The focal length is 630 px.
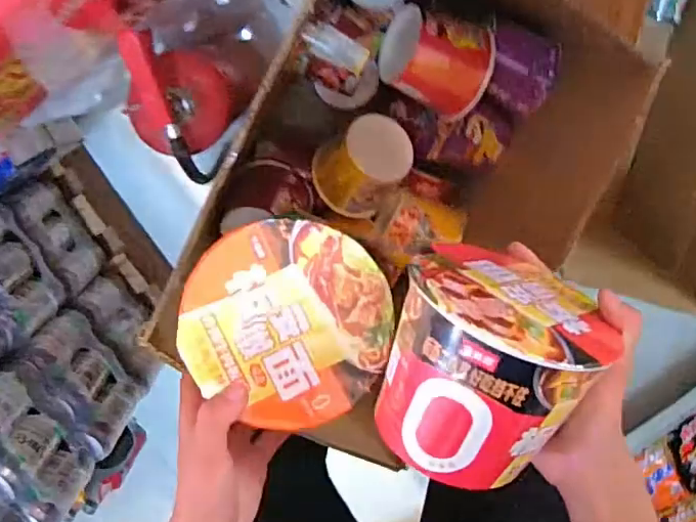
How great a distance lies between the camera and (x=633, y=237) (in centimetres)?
105.9

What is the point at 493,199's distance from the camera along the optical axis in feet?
2.88

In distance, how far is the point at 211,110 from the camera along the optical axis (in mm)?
683

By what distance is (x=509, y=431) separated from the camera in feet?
1.15

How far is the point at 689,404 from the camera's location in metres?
1.15

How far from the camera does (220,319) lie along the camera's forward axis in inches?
16.69

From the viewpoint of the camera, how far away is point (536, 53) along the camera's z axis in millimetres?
830

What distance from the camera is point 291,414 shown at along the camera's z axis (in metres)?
0.43
